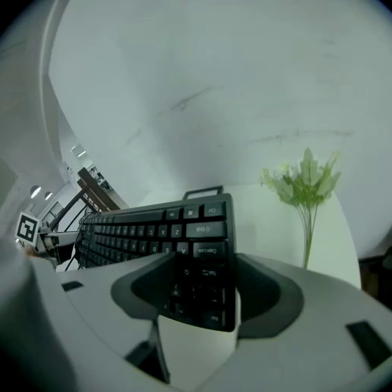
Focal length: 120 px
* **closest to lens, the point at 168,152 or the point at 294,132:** the point at 294,132
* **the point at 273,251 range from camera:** 7.3 in
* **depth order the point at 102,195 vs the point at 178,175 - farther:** the point at 102,195
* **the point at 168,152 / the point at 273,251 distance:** 17.0 in
